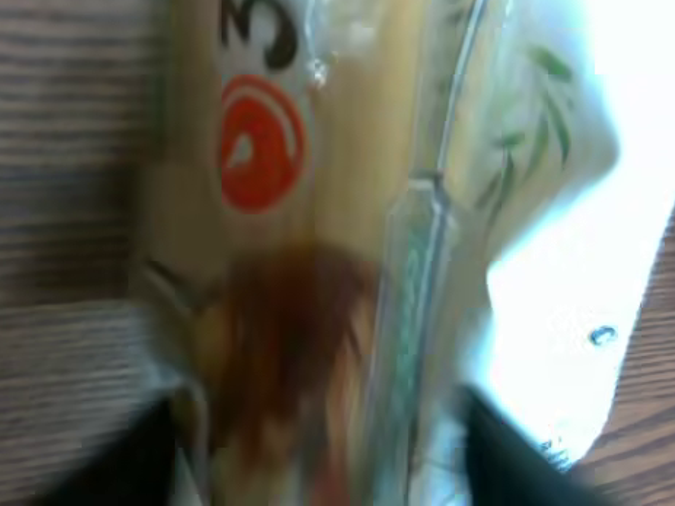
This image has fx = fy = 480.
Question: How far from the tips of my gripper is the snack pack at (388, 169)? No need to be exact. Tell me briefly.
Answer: 5 cm in a straight line.

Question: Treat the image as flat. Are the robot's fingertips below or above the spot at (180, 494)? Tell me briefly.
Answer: The robot's fingertips appear above the spot at (180, 494) in the image.

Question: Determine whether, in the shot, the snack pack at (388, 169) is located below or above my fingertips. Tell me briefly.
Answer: The snack pack at (388, 169) appears above the fingertips in the shot.

